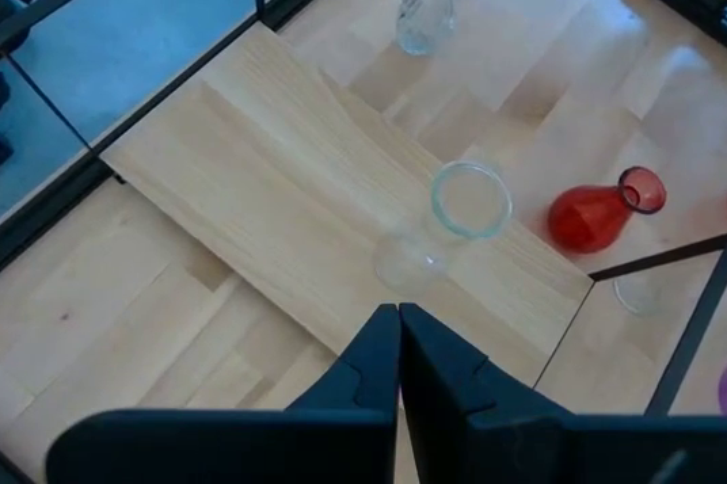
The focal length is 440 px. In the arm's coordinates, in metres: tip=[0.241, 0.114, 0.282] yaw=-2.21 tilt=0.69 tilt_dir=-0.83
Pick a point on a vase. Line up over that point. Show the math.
Vase: pixel (592, 210)
Where the gripper would land: (315, 372)
Gap right in the picture ≈ 0.250 m
Gap up in the picture ≈ 0.143 m
Picture right, in the arm's axes = (cos(yaw), sin(yaw)) = (cos(-2.21), sin(-2.21)) = (-0.597, -0.803)
Picture up, in the arm's axes = (-sin(yaw), cos(yaw)) = (0.803, -0.597)
Move = gap right × picture right + gap up × picture up = 0.250 × (-0.597, -0.803) + 0.143 × (0.803, -0.597) = (-0.034, -0.286) m
Goal = tip + move = (0.241, 0.114) + (-0.034, -0.286) = (0.207, -0.172) m
Length of the move = √((-0.034)² + (-0.286)²) = 0.288 m
Lined up already (within 0.02 m)? 0.288 ≥ 0.02, so no
